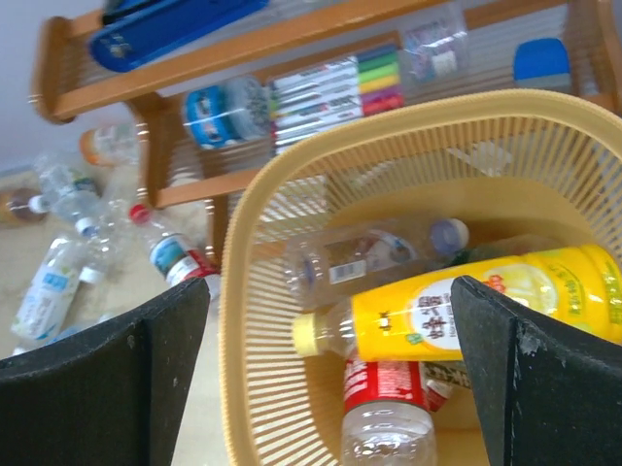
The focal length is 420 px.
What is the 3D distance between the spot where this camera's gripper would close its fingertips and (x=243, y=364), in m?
0.139

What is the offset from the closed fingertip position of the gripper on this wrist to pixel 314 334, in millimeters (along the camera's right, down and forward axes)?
(-4, 53, 145)

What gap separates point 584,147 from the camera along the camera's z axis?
9.25 inches

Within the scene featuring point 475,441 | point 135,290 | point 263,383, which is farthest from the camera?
point 135,290

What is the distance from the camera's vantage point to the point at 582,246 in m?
0.274

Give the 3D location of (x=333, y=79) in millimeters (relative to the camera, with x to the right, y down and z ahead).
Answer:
(24, -159, 436)

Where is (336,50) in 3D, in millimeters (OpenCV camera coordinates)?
(28, -193, 444)

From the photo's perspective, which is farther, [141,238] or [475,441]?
[141,238]

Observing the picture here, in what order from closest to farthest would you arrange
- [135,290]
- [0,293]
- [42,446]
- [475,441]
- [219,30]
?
[42,446], [219,30], [475,441], [135,290], [0,293]

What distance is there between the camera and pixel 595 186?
0.249 metres

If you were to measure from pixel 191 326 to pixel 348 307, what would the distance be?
6.79 inches

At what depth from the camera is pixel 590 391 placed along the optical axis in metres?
0.067

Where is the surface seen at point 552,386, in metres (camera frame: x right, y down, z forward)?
(0.047, 0.030, 0.079)

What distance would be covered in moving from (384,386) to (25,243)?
30.54 inches

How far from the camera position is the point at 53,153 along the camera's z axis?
0.813m

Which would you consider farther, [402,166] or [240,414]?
[402,166]

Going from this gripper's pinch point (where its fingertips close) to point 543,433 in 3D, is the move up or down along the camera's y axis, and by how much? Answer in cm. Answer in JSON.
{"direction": "down", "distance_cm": 2.3}

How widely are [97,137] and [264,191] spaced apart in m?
0.551

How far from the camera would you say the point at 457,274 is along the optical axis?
0.277m

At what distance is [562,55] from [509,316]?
1.127 feet

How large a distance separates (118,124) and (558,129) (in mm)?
667

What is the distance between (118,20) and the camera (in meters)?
0.347

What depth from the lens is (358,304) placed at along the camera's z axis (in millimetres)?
287

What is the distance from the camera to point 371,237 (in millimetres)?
313

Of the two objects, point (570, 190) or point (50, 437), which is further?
point (570, 190)

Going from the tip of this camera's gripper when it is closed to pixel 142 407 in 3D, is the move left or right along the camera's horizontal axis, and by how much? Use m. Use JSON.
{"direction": "left", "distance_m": 0.046}

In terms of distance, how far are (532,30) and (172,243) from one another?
1.643 feet
